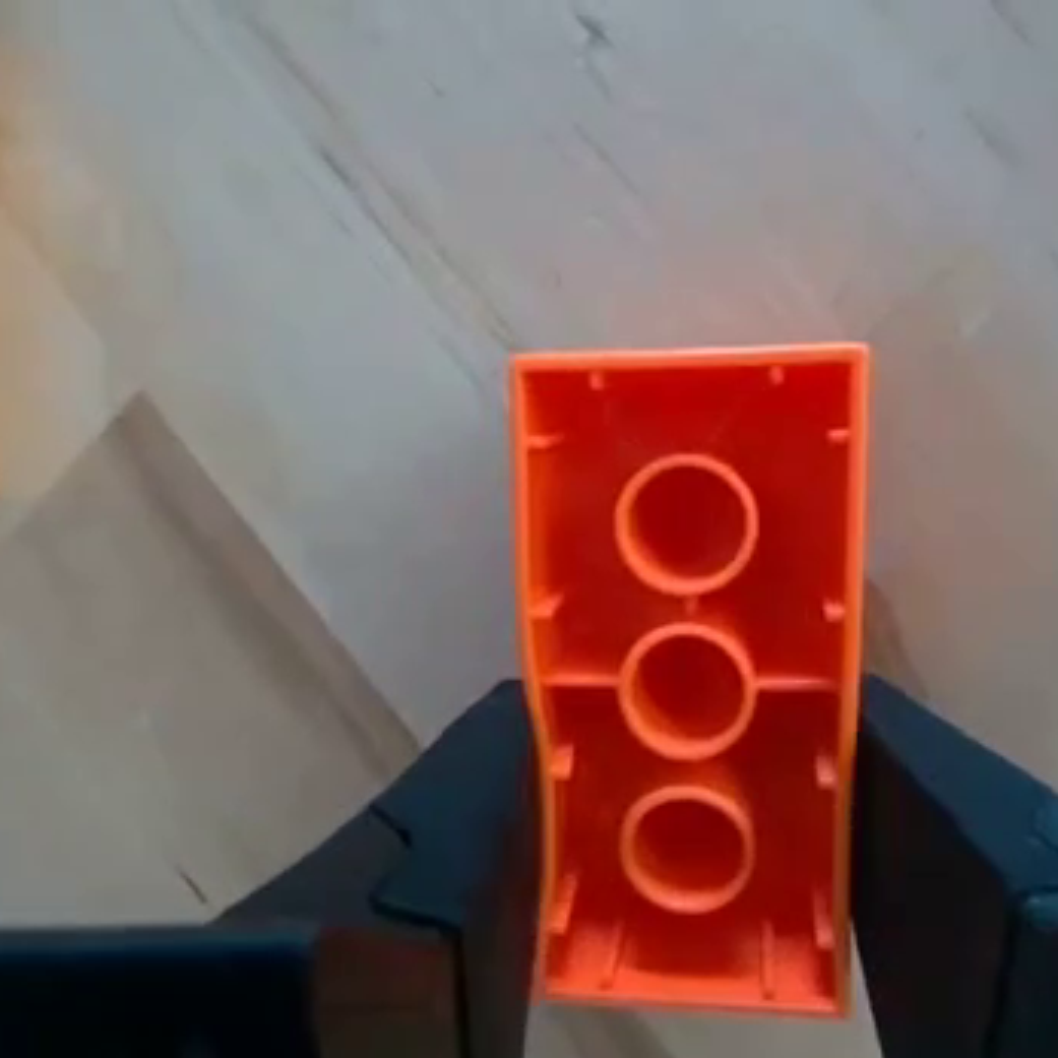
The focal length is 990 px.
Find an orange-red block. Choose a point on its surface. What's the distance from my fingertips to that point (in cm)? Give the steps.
Where the fingertips would meet: at (678, 718), depth ≈ 10.9 cm
Orange-red block: at (690, 446), depth ≈ 8.8 cm
Forward = object depth - fingertip depth = 8.8 - 10.9 = -2.1 cm
Right of the fingertips ≈ -0.1 cm
Down from the fingertips ≈ -2.8 cm
Distance = √(forward² + right² + down²) = √((-2.1)² + (-0.1)² + (-2.8)²) = 3.5 cm
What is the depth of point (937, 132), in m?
0.092
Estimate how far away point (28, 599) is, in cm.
12.3
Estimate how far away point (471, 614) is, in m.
0.111
